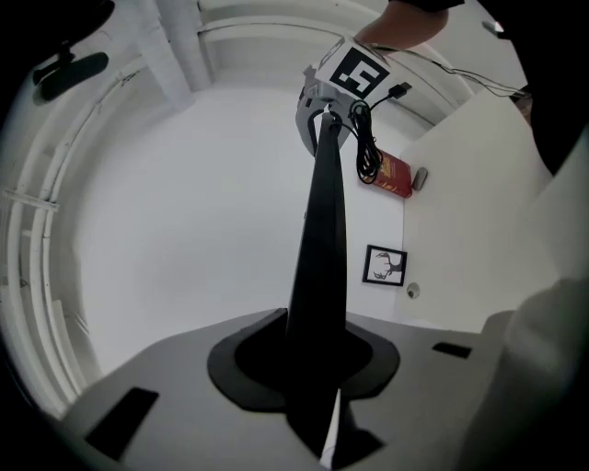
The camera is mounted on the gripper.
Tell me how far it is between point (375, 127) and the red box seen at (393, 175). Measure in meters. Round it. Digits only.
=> 0.36
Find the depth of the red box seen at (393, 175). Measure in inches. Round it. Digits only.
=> 20
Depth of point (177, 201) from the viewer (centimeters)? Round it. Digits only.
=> 45
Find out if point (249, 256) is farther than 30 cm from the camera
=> Yes
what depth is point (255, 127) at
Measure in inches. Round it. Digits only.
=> 20
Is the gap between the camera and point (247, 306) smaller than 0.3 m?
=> No
